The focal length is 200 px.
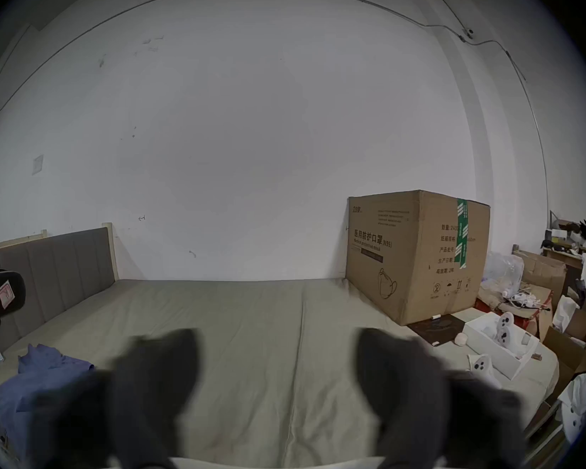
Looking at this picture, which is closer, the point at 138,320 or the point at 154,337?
the point at 154,337

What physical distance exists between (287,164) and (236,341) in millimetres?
935

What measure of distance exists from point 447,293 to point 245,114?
4.477 ft

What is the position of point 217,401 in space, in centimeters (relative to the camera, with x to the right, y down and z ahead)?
(-15.5, 36.2, 31.5)

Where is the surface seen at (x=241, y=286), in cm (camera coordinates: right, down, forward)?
(-28.0, 28.1, 104.1)

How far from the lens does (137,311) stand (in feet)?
2.091

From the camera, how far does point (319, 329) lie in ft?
2.117

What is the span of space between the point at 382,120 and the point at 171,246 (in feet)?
5.174

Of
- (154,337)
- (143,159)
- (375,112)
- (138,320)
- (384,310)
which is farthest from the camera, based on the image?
(375,112)

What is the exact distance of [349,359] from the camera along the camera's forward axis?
1.585ft

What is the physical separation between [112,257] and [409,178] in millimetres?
2072

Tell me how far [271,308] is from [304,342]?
0.258 m

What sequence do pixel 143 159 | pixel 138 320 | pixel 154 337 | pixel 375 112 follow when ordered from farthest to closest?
pixel 375 112 > pixel 143 159 > pixel 138 320 > pixel 154 337

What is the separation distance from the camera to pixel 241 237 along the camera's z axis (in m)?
1.119

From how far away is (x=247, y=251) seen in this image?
1133mm

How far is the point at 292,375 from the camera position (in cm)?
42.3

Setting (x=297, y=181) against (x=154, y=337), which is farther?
(x=297, y=181)

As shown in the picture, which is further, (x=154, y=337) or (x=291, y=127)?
(x=291, y=127)

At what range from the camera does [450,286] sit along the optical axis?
659 mm

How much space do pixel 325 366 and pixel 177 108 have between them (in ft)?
4.831

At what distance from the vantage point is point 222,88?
3.218 feet

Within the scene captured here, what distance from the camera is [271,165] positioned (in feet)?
3.595

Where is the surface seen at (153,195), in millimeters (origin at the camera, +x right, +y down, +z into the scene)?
(-828, -245, 997)
